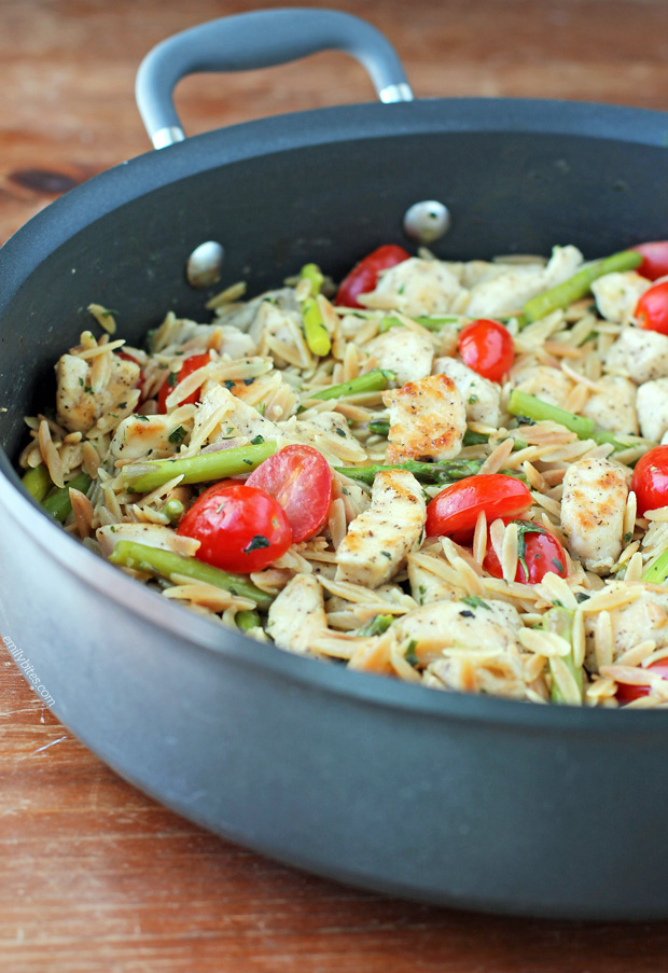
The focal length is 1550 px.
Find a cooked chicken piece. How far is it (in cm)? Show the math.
Pixel: (459, 627)
Edge pixels: (393, 631), (520, 622)
Apparent span = sqrt((520 - 393)^2 + (631 - 622)^2) = 127 px
True span ≈ 3.5 cm
Distance = focal length * true span / apparent span = 1550 * 3.5 / 127 = 42.7 cm
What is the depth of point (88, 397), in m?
0.51
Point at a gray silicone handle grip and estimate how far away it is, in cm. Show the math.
Pixel: (259, 53)
Edge pixels: (138, 77), (384, 38)
Apparent span = sqrt((384 - 138)^2 + (77 - 38)^2) = 249 px
True span ≈ 9.4 cm
Distance = focal length * true span / apparent span = 1550 * 9.4 / 249 = 58.5 cm
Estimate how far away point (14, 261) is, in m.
0.49
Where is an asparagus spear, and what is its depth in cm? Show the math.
Pixel: (186, 569)
Edge pixels: (113, 550), (270, 597)
Apparent span = sqrt((270 - 113)^2 + (597 - 550)^2) = 164 px
True span ≈ 4.7 cm
Distance = focal length * true span / apparent span = 1550 * 4.7 / 164 = 44.4 cm
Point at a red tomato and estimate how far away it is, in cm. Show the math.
Pixel: (237, 527)
Edge pixels: (185, 514), (291, 542)
Apparent span = sqrt((291 - 185)^2 + (542 - 514)^2) = 110 px
True span ≈ 3.2 cm
Distance = focal length * true span / apparent span = 1550 * 3.2 / 110 = 45.1 cm
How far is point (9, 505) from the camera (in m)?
0.40
